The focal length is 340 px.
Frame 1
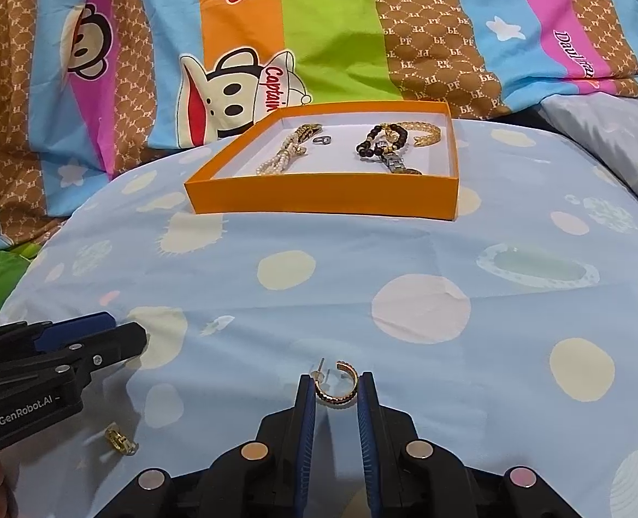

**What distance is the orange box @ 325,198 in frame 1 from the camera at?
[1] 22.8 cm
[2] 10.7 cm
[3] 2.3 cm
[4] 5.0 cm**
1

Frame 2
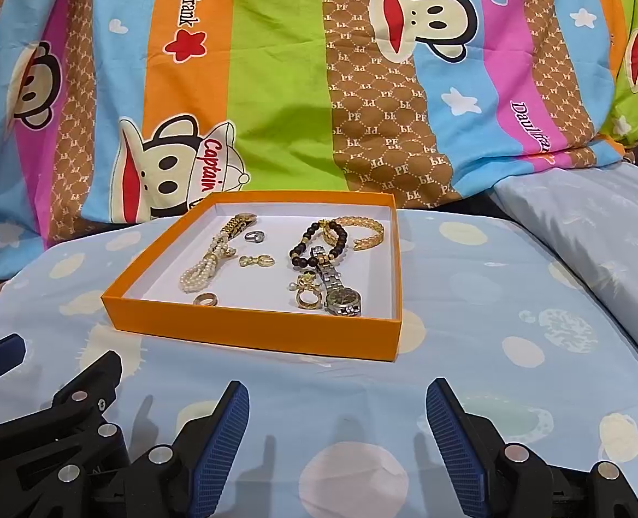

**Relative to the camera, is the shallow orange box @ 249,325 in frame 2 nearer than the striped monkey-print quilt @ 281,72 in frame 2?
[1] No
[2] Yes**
2

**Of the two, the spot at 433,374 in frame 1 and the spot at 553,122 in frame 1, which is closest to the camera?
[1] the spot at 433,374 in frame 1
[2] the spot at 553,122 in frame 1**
1

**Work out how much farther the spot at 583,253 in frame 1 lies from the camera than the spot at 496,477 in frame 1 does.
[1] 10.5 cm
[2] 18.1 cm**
1

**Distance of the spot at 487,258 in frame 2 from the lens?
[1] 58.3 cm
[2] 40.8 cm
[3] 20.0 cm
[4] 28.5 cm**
4

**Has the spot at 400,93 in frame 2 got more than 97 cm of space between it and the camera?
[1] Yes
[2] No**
2

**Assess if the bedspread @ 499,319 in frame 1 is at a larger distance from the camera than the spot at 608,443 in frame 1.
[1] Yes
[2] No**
1

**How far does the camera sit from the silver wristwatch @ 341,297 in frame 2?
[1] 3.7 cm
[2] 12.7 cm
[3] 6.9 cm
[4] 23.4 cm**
4

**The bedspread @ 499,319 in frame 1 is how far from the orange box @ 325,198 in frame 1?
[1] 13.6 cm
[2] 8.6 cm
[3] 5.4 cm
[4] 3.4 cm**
1

